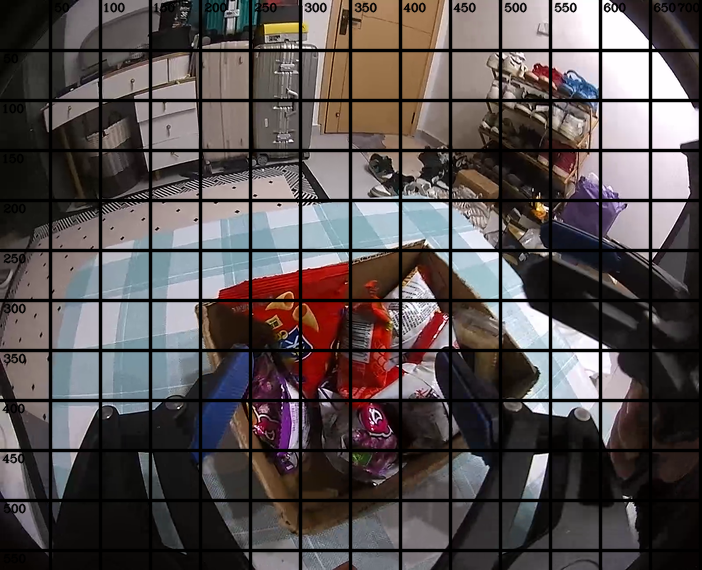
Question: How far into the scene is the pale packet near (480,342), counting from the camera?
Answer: 0.20 m

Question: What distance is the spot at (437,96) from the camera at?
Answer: 2.15 m

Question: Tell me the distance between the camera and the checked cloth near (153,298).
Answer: 0.27 m

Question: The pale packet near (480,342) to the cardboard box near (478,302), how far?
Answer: 0.04 m

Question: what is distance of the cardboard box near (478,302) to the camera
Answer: 0.22 m

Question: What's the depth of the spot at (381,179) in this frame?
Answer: 1.70 m

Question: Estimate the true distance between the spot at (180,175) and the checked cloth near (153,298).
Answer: 1.67 m

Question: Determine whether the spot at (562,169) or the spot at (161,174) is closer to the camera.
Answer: the spot at (562,169)

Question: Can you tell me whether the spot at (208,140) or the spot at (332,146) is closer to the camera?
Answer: the spot at (208,140)

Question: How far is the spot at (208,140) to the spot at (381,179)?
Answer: 1.15 m

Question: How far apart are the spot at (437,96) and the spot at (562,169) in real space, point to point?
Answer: 1.61 m

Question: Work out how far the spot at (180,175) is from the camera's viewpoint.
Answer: 1.49 m

